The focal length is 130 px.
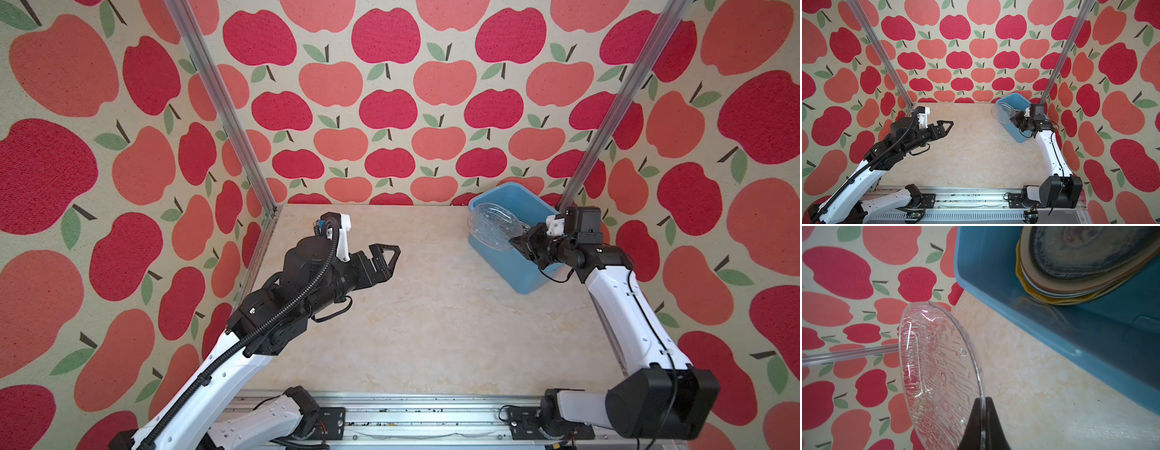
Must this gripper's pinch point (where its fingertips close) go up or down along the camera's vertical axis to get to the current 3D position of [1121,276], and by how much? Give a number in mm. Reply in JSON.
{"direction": "up", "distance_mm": 110}

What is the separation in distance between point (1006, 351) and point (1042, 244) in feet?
0.906

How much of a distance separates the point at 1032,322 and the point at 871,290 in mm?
569

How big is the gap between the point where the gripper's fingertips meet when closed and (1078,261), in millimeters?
223

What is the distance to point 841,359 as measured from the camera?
666 millimetres

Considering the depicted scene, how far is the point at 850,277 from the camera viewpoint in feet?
1.270

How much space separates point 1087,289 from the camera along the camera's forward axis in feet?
0.528

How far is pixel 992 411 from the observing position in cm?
7.7

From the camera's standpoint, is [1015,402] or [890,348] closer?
[1015,402]

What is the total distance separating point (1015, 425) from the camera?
40.3 centimetres

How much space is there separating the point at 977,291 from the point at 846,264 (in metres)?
0.431

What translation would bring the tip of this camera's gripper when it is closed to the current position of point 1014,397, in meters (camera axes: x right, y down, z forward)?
(0.101, 0.141, 0.304)

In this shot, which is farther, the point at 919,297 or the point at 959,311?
the point at 959,311

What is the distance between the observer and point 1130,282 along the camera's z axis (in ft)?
0.621

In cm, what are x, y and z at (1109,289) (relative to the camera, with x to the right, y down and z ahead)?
(18.0, -5.7, 17.7)

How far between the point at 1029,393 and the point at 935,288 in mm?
518

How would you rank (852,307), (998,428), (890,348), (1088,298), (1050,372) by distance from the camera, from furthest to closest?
(890,348), (852,307), (1050,372), (1088,298), (998,428)

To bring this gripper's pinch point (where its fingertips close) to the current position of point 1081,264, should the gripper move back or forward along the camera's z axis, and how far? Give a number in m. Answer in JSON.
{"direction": "forward", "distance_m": 0.084}

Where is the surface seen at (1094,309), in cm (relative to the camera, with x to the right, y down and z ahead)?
(19.8, -3.8, 22.1)

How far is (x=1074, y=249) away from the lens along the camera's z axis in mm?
187

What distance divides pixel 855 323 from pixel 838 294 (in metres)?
0.170

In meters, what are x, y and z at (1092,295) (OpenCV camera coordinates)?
(0.159, -0.050, 0.181)

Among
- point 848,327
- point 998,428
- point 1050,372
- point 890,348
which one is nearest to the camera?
point 998,428

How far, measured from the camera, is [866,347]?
0.719 m

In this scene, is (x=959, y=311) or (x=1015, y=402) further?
(x=959, y=311)

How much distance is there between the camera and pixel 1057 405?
0.295 metres

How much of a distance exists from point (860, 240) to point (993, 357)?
1.616 feet
